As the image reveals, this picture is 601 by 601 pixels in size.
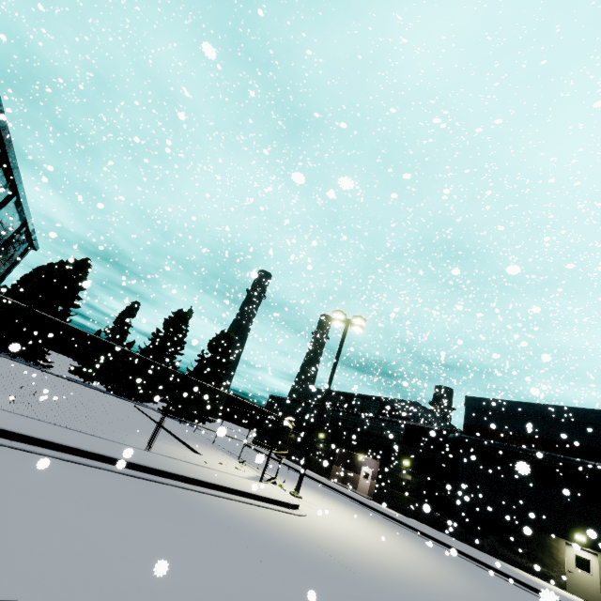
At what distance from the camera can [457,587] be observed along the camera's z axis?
10203 millimetres

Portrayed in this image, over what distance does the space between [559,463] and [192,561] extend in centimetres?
2476

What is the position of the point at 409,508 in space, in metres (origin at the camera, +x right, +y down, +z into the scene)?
(9.44, 17.95, 25.94)

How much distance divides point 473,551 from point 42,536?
78.9 ft

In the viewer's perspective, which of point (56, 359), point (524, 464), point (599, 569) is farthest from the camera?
point (56, 359)

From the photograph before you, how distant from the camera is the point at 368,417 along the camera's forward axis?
33.8m

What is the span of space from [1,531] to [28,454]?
13.1 ft

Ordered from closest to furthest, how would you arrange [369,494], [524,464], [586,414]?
[524,464] → [586,414] → [369,494]

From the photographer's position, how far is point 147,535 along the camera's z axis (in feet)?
18.0

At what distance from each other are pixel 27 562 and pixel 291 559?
5376mm

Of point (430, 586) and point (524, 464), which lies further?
point (430, 586)

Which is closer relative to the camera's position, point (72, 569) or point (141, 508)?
point (72, 569)

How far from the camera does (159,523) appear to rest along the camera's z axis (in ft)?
20.2

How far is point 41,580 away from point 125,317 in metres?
40.9

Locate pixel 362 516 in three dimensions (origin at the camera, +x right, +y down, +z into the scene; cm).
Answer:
(364, 1261, 1750)

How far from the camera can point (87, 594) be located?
11.5 feet

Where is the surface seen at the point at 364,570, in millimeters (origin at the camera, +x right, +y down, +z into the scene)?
(1763, 7398, 8234)

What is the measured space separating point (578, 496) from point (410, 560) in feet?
52.7

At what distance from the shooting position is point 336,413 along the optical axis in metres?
37.8

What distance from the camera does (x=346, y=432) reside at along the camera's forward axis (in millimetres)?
34938

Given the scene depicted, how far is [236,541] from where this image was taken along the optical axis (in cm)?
680

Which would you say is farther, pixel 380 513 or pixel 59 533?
pixel 380 513

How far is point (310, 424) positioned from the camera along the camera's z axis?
39.9m
